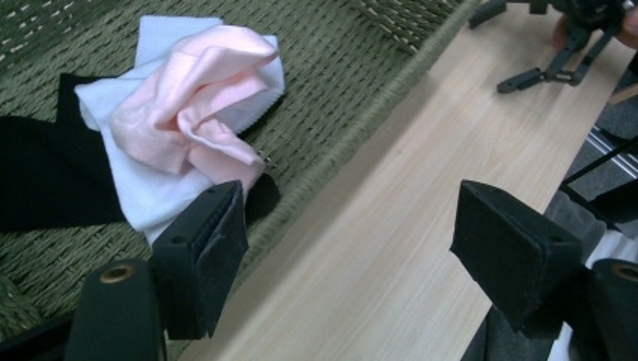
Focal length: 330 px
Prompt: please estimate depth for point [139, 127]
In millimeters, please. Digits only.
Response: 206

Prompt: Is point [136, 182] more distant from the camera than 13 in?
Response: No

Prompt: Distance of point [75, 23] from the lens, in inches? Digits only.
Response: 11

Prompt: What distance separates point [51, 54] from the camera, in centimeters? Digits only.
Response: 26

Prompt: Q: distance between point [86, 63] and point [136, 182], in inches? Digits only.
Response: 5

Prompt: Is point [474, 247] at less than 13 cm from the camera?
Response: Yes

